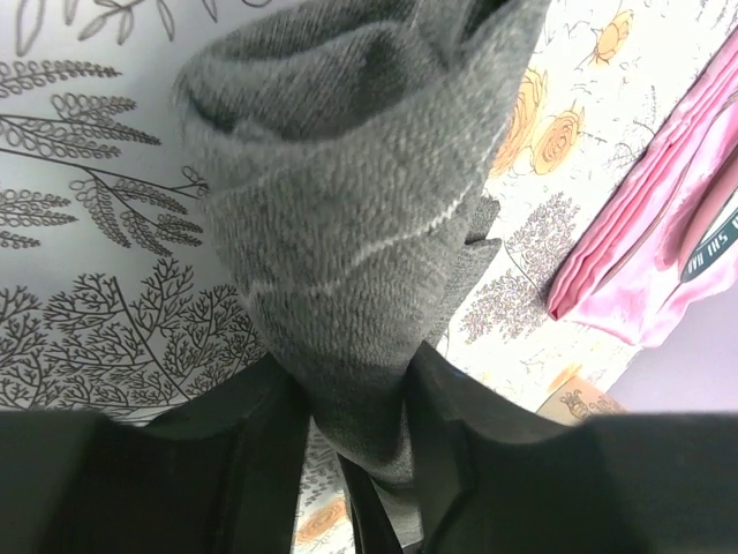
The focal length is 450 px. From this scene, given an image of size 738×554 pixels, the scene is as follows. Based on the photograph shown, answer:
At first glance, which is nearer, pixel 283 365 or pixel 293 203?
pixel 293 203

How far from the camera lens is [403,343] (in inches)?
4.34

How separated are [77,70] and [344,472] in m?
0.13

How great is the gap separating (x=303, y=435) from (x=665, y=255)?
0.40 metres

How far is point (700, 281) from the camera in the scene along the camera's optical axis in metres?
0.55

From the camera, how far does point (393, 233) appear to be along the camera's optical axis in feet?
0.29

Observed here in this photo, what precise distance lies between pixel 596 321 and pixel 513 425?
32.4 cm

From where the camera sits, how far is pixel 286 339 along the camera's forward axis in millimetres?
102

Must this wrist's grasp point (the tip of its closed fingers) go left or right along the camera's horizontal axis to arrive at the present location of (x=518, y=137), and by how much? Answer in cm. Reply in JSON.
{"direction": "right", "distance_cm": 5.8}

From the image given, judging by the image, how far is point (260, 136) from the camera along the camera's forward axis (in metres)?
0.08

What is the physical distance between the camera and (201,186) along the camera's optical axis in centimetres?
9.8

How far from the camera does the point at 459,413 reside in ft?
0.25

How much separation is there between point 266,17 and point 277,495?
0.295 feet

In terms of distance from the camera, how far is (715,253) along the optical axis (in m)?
0.45

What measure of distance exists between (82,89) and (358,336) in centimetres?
6.9

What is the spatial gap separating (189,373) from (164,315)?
0.96 inches

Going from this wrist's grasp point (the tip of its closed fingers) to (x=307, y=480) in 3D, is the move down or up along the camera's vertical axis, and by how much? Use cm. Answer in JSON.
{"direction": "down", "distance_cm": 8.0}

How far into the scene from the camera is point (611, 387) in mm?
768

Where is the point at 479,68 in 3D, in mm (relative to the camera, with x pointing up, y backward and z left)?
(38, -80, -21)

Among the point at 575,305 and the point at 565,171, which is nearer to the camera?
the point at 565,171

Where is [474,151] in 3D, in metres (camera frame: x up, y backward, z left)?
(0.024, -0.085, -0.022)

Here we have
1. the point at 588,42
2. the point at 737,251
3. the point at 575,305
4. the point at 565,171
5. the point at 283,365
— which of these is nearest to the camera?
the point at 283,365

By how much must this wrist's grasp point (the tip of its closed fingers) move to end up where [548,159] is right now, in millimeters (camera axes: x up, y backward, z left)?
(67, -32, -77)

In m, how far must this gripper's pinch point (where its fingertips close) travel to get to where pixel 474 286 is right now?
0.08

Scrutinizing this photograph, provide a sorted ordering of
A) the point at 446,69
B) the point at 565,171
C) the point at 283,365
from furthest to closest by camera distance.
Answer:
the point at 565,171 → the point at 283,365 → the point at 446,69

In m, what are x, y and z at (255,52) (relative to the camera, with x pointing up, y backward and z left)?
(0.042, -0.083, 0.019)

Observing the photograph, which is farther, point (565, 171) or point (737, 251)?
point (737, 251)
